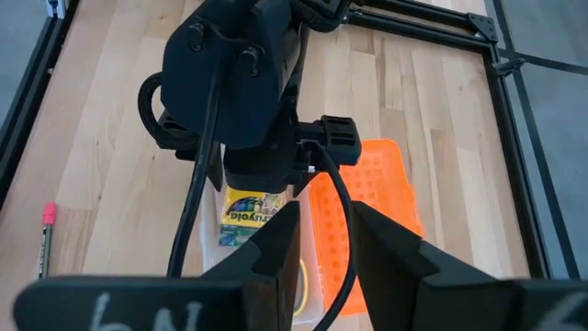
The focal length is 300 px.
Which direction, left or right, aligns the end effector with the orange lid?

right

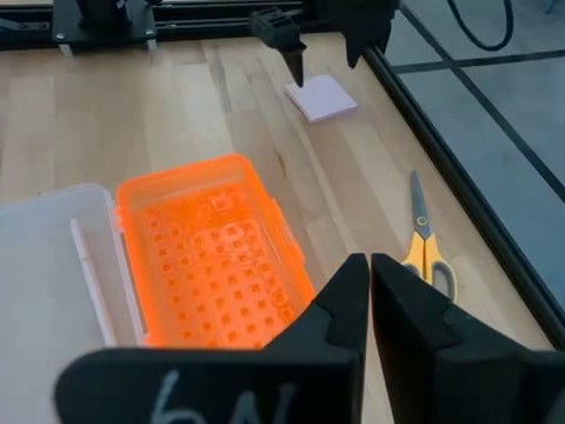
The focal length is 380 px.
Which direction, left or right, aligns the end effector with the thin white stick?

left

